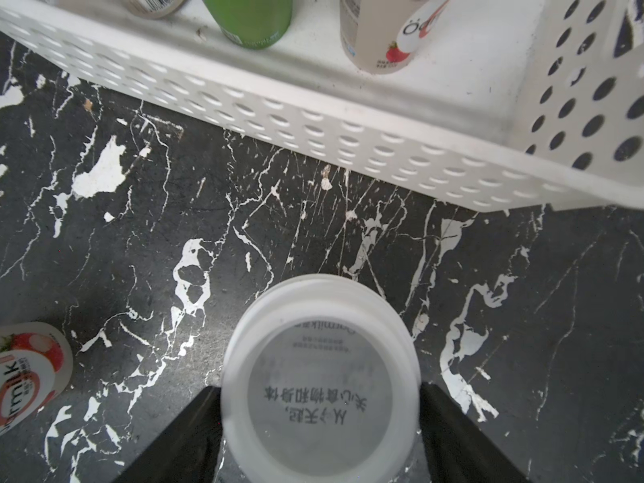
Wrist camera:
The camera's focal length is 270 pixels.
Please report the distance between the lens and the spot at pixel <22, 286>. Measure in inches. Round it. It's 7 inches away.
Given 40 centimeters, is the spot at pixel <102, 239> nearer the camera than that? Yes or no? yes
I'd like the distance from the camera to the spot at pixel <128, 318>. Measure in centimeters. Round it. 17 centimeters, roughly.
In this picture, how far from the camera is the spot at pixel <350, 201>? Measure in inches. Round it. It's 7 inches away.
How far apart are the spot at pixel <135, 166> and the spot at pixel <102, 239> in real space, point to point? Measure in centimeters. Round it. About 5 centimeters.
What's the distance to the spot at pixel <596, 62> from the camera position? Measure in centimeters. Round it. Its depth is about 12 centimeters.
